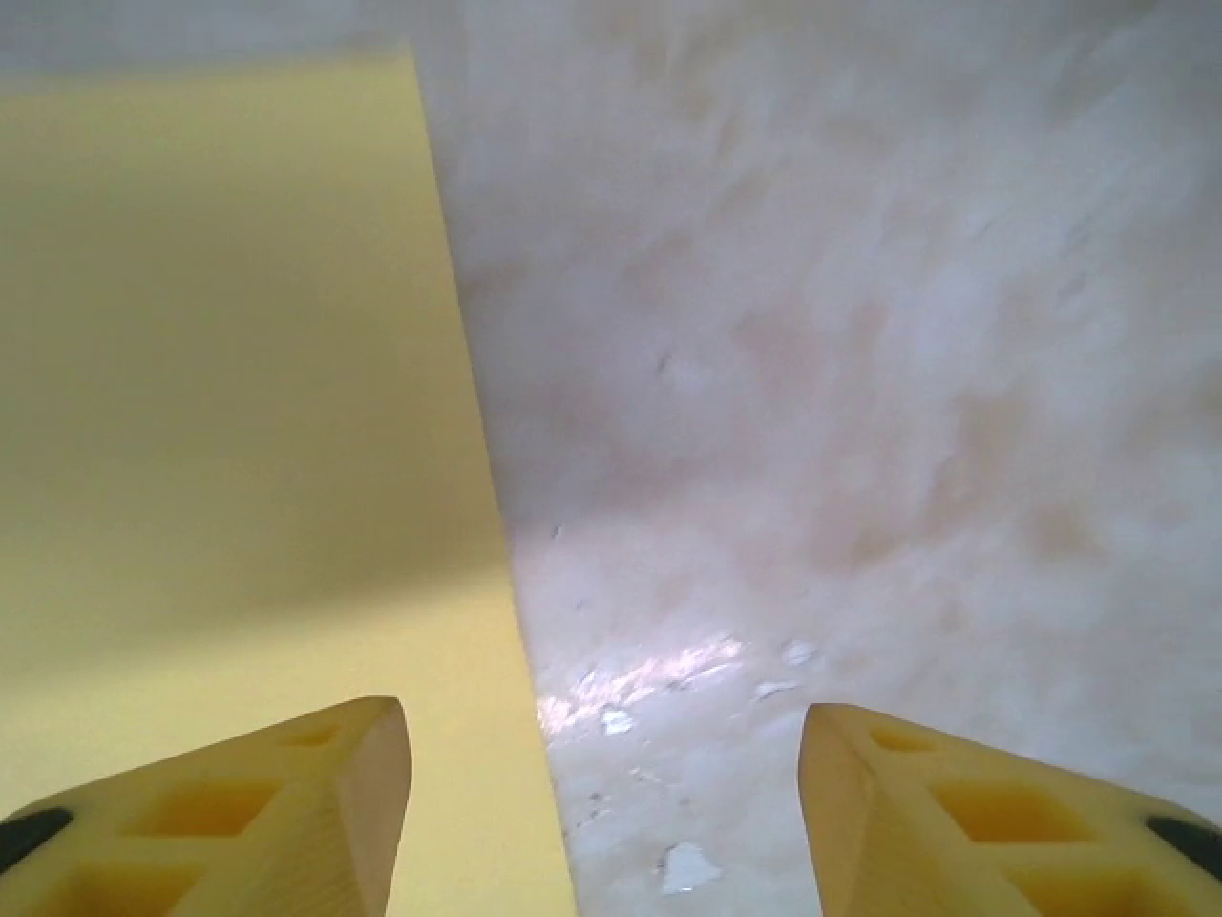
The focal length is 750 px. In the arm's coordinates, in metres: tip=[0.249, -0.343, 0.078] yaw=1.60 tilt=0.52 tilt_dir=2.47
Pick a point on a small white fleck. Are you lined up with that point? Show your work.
Small white fleck: pixel (690, 870)
Going straight down, the gripper lands at: (493, 608)
Offset right in the picture ≈ 0.047 m
Offset up in the picture ≈ -0.067 m
Picture right, in the arm's axes = (cos(yaw), sin(yaw)) = (cos(1.60), sin(1.60)) = (-0.029, 1.000)
Picture up, in the arm's axes = (-sin(yaw), cos(yaw)) = (-1.000, -0.029)
Move = offset right × picture right + offset up × picture up = 0.047 × (-0.029, 1.000) + (-0.067) × (-1.000, -0.029) = (0.066, 0.049) m
New position = tip + move = (0.249, -0.343) + (0.066, 0.049) = (0.315, -0.294) m
Length of the move = √(0.066² + 0.049²) = 0.082 m
Lined up (within 0.02 m)? 0.082 ≥ 0.02, so no
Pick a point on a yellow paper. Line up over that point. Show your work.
Yellow paper: pixel (252, 524)
Going straight down, the gripper lands at: (493, 608)
Offset right in the picture ≈ -0.045 m
Offset up in the picture ≈ 0.019 m
Picture right, in the arm's axes = (cos(yaw), sin(yaw)) = (cos(1.60), sin(1.60)) = (-0.029, 1.000)
Picture up, in the arm's axes = (-sin(yaw), cos(yaw)) = (-1.000, -0.029)
Move = offset right × picture right + offset up × picture up = -0.045 × (-0.029, 1.000) + 0.019 × (-1.000, -0.029) = (-0.018, -0.046) m
New position = tip + move = (0.249, -0.343) + (-0.018, -0.046) = (0.231, -0.389) m
Length of the move = √((-0.018)² + (-0.046)²) = 0.049 m
Lined up already (within 0.02 m)? 0.049 ≥ 0.02, so no
